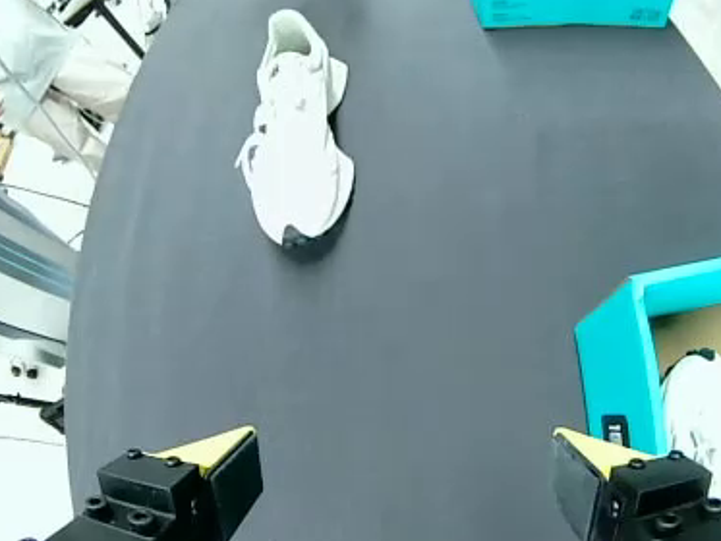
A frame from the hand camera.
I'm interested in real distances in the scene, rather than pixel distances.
Checking: how far is point (638, 143) from point (569, 327)? Answer in a sentence.
Answer: I'd say 23.6 centimeters.
Checking: how far is point (708, 51) from point (627, 153)? Answer in a sentence.
Answer: I'd say 31.3 centimeters.
Checking: how far is point (283, 230) from point (493, 33)? Answer in a sentence.
Answer: I'd say 39.2 centimeters.
Tell me by how much point (708, 51) is farther from the camera than point (569, 327). Answer in a sentence.
Answer: Point (708, 51) is 5.2 centimeters farther back.
Which is the more faraway one, point (493, 33) or point (638, 143)? Tell me briefly.
Answer: Point (493, 33), by depth.
distance from camera to point (627, 153)? Tell me briefly.
Answer: Estimated at 36.3 centimeters.
So how far away from us is point (205, 371) in this picture? Answer in a sentence.
Answer: That's 40.9 centimeters.
